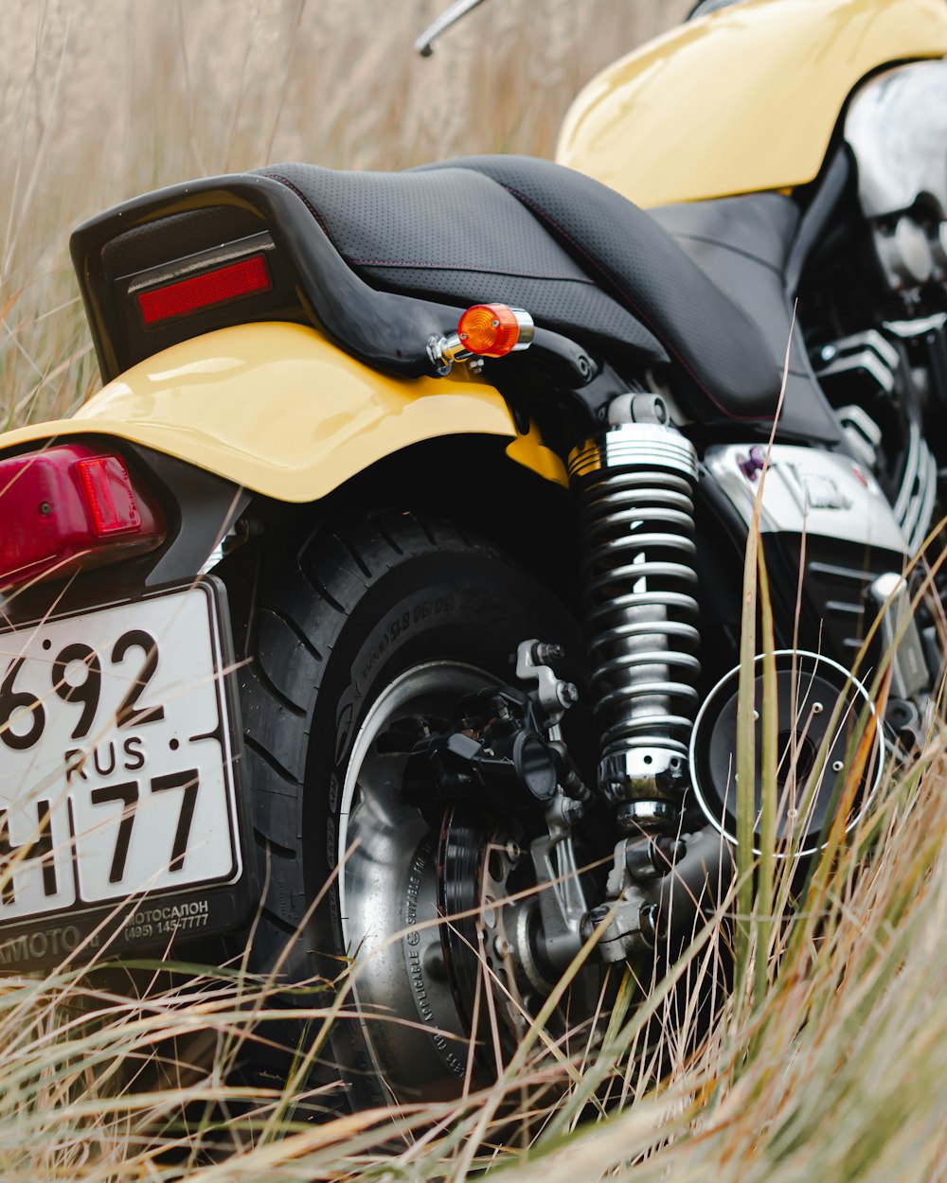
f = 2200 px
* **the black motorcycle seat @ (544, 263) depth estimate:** 1.96 m.
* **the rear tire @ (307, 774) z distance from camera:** 1.71 m.
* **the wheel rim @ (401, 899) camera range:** 1.86 m.
